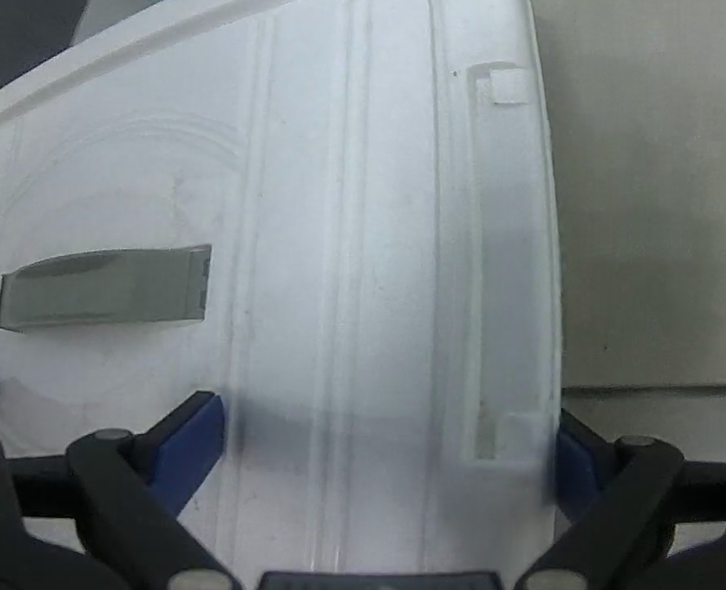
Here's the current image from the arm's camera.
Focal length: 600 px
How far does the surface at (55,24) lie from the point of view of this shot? It's about 30.7 in away.
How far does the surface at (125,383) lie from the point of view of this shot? It's about 6.9 in away.
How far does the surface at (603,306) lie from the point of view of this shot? It's about 8.9 in away.
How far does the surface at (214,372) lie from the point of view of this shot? It's about 6.4 in away.
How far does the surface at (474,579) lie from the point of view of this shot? It's about 2.3 in away.
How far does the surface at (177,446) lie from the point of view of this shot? It's about 4.4 in away.
